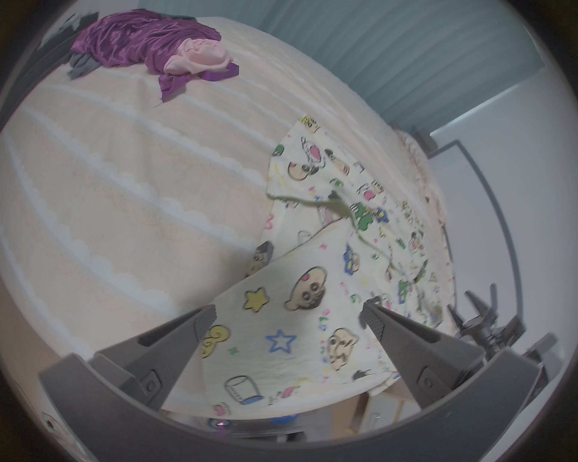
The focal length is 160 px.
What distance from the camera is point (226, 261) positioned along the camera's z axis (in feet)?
0.43

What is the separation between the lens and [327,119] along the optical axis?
32.9cm

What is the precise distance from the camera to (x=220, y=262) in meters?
0.13

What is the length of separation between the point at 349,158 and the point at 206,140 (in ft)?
0.89

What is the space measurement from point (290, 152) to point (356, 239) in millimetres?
165

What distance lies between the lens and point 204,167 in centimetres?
14.8

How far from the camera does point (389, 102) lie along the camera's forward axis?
990 mm

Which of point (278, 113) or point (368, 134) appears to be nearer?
point (278, 113)

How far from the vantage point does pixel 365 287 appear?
204mm

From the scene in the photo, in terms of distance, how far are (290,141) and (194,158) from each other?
150 millimetres

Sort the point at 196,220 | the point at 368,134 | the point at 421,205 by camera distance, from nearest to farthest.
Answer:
the point at 196,220 < the point at 368,134 < the point at 421,205

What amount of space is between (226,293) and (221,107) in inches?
9.90

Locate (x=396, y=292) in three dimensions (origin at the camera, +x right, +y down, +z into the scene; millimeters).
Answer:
(202, 116, 243)

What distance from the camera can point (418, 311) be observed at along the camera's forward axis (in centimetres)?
27.4

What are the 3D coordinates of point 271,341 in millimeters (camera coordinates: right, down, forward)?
(-15, 99, 121)

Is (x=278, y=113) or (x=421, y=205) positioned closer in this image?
(x=278, y=113)

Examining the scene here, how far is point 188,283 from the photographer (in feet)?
0.36

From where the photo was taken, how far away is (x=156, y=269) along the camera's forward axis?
10.1 centimetres

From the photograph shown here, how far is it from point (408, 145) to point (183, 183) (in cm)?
131.3

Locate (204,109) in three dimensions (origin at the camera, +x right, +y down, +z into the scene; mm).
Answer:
(-118, -172, 170)

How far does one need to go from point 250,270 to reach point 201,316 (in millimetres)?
65

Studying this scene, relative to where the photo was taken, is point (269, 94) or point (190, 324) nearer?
point (190, 324)

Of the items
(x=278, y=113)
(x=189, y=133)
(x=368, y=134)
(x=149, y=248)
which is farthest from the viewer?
(x=368, y=134)
